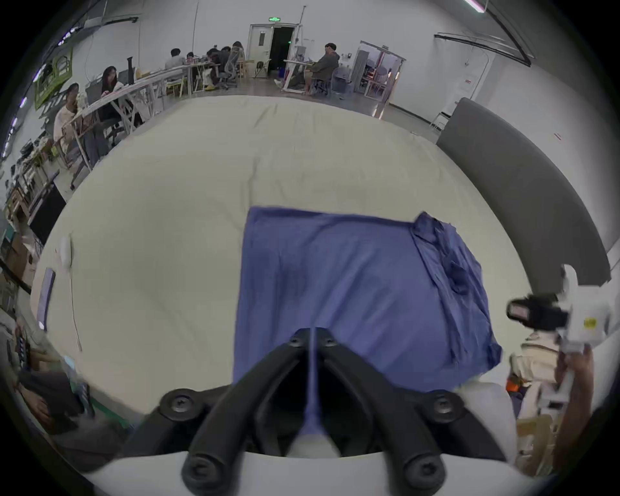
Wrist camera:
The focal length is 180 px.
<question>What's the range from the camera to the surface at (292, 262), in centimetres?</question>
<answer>29.8 centimetres.</answer>
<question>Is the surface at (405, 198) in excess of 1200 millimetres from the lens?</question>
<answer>No.</answer>
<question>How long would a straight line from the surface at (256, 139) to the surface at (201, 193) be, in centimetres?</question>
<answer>29.1 centimetres.</answer>
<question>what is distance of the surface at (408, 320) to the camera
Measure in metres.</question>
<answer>0.273 metres.</answer>
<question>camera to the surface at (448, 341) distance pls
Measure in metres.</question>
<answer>0.258 metres.</answer>
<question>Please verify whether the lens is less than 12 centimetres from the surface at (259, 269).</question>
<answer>No.</answer>
